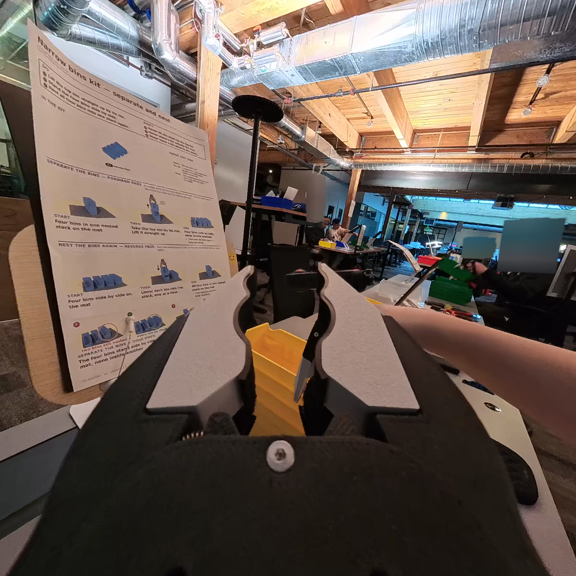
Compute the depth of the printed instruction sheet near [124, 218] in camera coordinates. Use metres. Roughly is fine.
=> 0.4 metres
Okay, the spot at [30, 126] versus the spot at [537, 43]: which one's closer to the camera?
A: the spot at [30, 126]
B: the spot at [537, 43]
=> A
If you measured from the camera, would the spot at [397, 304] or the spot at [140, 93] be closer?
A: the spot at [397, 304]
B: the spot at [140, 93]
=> A
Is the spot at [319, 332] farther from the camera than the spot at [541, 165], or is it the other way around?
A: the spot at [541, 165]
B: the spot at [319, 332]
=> A
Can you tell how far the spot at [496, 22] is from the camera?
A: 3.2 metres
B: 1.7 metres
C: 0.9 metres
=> B
